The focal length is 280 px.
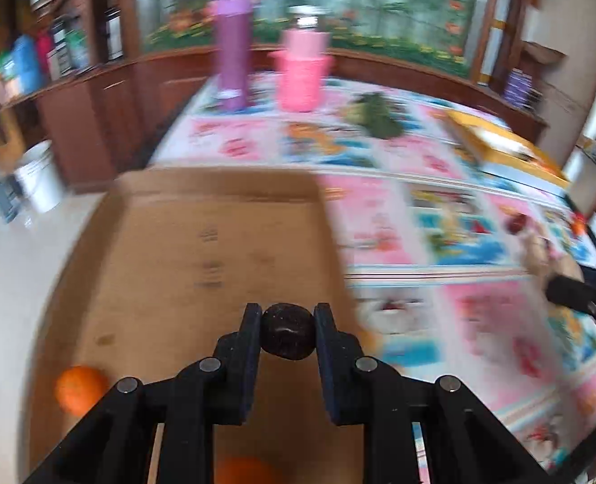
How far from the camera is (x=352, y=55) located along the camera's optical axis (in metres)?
1.063

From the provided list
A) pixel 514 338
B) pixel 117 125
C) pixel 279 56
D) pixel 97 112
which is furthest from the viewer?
pixel 117 125

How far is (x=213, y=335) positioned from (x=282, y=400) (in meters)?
0.065

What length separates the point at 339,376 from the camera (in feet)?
0.241

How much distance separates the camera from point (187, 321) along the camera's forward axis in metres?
0.182

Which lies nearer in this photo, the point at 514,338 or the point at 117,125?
the point at 514,338

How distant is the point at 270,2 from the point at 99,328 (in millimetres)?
1406

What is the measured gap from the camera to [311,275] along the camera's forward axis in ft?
0.727

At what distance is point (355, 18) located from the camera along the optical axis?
3.247 feet

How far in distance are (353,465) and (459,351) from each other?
0.405ft

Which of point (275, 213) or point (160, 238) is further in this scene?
point (275, 213)

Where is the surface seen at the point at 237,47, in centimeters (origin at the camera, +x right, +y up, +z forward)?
(-9.3, 30.6, 34.9)

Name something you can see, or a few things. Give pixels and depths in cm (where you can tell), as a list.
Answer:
- pink basket (300, 75): 38.7 cm
- yellow tray (501, 147)
- dark round fruit (288, 337): 10.8 cm
- purple bottle (233, 53): 35.6 cm
- brown cardboard box (182, 250): 22.3 cm
- white bucket (40, 176)

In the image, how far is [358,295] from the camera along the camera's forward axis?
21.6cm

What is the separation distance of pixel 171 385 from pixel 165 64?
141.9 centimetres

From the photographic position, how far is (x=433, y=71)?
3.653 ft

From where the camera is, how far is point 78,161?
1158 mm

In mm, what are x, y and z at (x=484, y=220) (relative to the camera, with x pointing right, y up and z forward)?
(242, 26, 299)
